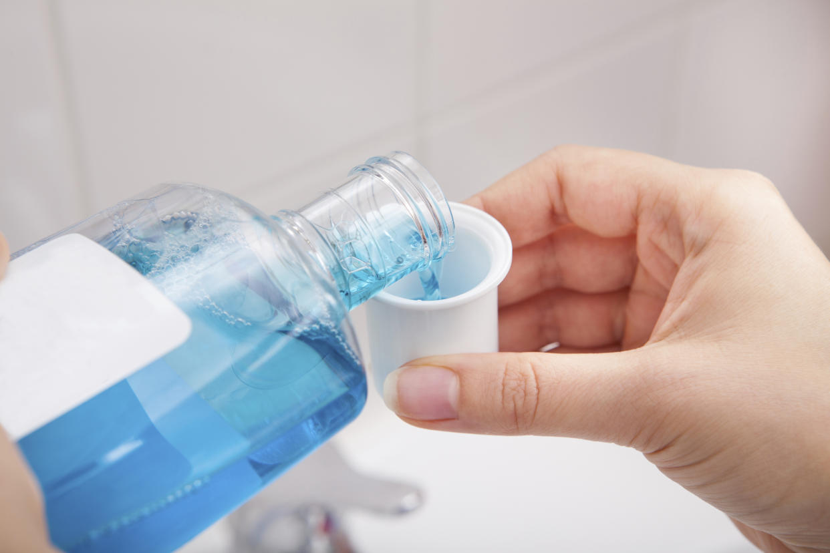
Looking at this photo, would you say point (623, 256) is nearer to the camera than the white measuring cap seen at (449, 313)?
No

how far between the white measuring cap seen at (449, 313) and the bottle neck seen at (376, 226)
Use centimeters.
Estimated: 2.7 cm.

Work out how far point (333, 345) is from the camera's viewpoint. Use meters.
Its depth is about 0.251 m.

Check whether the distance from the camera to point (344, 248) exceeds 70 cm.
No

